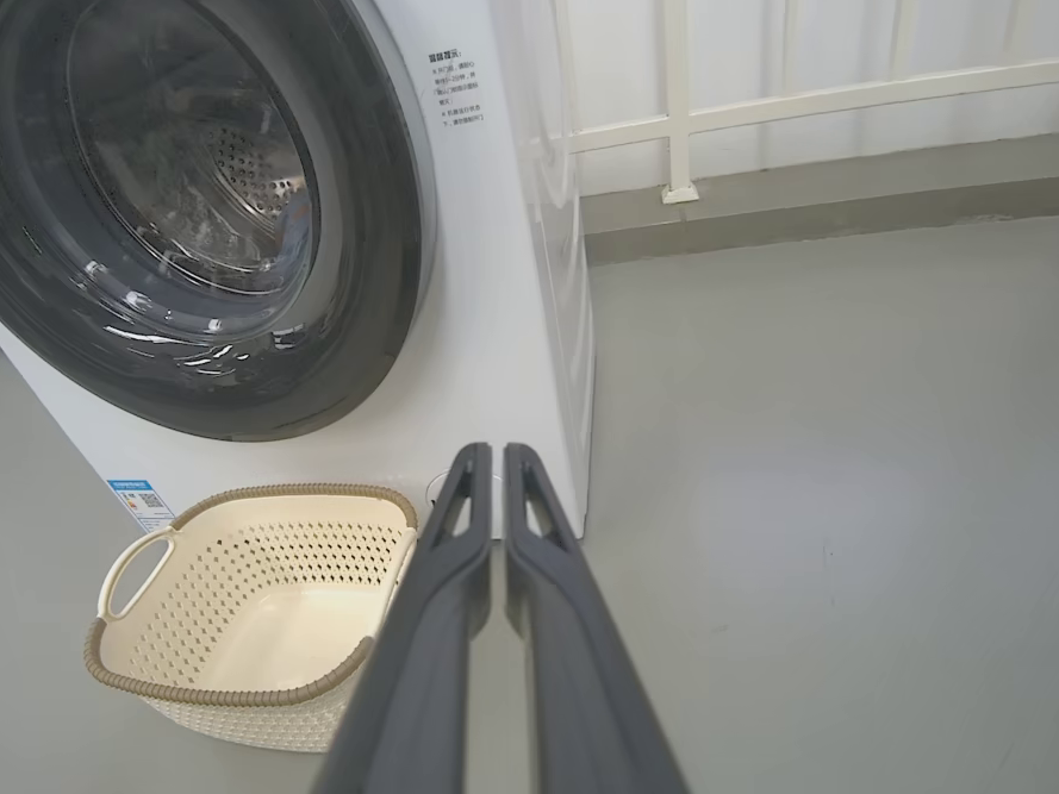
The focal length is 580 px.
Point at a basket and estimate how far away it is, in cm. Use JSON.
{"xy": [238, 641], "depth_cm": 62.1}
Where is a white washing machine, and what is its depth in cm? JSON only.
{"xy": [207, 301], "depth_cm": 57.1}
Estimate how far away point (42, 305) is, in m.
0.53
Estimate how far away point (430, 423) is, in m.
0.55
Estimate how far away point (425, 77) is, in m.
0.38
